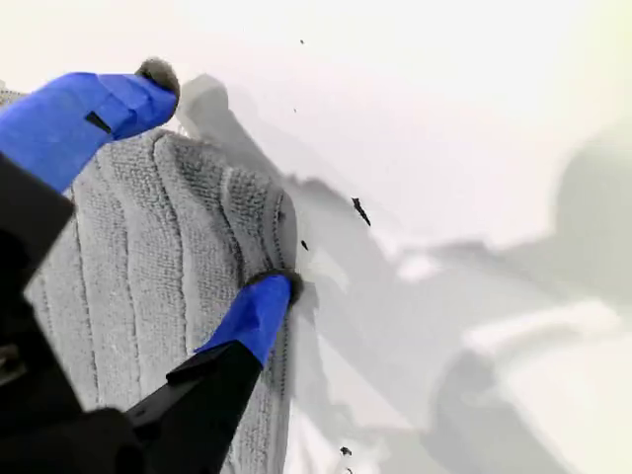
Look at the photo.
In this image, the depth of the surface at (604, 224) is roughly 4in.
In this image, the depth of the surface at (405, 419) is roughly 6in.
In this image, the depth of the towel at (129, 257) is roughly 7in.
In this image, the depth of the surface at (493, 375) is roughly 5in.
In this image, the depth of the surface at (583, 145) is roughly 3in.
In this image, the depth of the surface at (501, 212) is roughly 4in.
